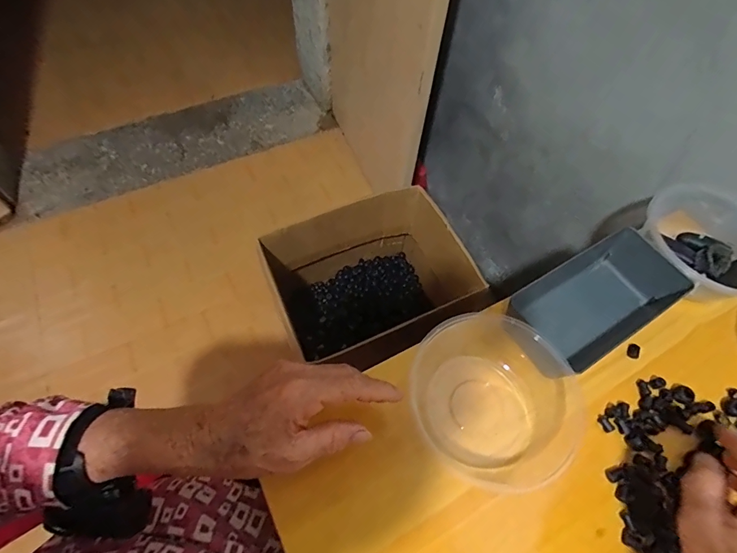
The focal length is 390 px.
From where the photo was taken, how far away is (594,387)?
0.394 metres

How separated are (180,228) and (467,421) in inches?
37.51

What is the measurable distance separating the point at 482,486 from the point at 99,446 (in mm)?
300

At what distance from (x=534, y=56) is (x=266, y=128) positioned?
933mm

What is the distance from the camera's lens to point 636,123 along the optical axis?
0.560 metres

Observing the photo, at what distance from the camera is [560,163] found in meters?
0.694

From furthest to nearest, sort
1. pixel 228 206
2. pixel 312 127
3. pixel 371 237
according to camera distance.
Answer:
1. pixel 312 127
2. pixel 228 206
3. pixel 371 237

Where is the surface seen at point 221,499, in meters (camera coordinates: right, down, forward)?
(-0.140, 0.213, 0.378)

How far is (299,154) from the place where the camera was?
3.964 feet

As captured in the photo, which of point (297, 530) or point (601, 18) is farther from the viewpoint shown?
point (601, 18)

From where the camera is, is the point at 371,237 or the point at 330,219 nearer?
the point at 330,219

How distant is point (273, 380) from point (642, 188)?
0.581 metres

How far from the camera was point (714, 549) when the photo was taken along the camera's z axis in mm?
230

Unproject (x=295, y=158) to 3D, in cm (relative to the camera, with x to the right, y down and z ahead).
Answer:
(-22.1, -36.1, 120.4)

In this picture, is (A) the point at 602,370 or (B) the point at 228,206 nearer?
(A) the point at 602,370

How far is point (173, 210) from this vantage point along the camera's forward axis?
3.481 ft

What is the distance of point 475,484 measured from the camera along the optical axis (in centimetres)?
34.3

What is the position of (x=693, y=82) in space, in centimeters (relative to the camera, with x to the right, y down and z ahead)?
(39.2, -23.4, 47.7)

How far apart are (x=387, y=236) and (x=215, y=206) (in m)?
0.516

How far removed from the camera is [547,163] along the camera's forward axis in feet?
2.362

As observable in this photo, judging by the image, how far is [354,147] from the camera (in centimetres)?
125.4

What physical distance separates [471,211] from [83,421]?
0.880 metres

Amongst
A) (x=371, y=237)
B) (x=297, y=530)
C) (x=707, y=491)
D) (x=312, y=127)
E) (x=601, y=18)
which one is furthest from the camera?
(x=312, y=127)
